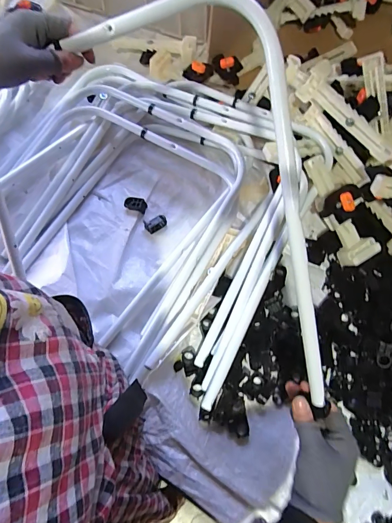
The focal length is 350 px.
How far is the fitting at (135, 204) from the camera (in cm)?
68.8
